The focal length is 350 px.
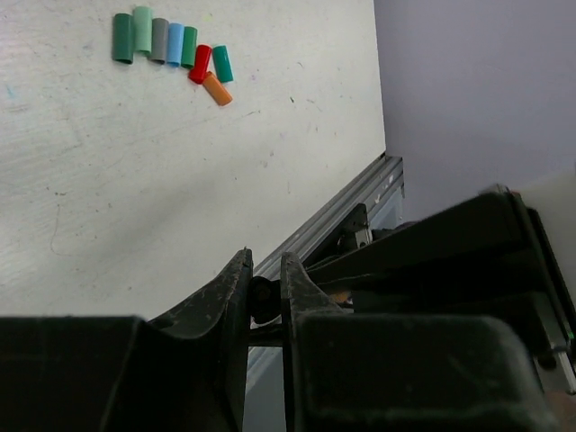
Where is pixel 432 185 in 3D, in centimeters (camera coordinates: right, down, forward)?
(30.9, -6.9, 72.0)

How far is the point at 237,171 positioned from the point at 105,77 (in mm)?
144

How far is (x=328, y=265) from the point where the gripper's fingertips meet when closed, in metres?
0.027

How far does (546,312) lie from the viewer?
0.119 m

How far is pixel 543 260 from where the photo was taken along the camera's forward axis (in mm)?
127

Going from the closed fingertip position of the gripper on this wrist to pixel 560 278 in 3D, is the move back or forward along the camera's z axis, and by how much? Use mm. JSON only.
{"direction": "back", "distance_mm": 20}

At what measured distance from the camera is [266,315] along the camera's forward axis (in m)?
0.141

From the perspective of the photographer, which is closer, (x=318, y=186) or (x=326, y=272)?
(x=326, y=272)

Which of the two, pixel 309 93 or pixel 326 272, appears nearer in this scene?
pixel 326 272

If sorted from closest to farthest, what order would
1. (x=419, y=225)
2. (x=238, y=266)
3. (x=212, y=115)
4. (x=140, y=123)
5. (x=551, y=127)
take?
(x=238, y=266) < (x=419, y=225) < (x=140, y=123) < (x=212, y=115) < (x=551, y=127)

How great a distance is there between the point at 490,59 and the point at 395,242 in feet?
1.844

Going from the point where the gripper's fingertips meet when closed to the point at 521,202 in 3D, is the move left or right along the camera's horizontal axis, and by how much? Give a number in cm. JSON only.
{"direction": "right", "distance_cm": 9.9}

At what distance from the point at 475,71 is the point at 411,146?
0.555 ft

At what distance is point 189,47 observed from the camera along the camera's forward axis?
0.914 feet

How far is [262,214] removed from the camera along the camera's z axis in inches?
15.40

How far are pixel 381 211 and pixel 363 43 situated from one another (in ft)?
0.969

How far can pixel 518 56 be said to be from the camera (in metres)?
0.534

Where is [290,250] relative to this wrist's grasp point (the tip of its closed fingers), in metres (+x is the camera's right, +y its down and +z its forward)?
(0.016, 0.022, 0.291)

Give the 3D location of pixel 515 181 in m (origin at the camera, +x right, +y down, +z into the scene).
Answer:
(0.420, -0.068, 0.628)

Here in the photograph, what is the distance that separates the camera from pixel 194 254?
0.319m

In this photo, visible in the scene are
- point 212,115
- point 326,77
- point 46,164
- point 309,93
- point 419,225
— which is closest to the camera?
point 419,225

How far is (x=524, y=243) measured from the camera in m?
0.127

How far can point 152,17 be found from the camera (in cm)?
25.9

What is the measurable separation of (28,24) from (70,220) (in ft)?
0.383

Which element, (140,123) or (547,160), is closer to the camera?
(140,123)

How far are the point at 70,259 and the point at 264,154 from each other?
8.46 inches

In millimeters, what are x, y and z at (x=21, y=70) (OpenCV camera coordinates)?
(-149, -85, 200)
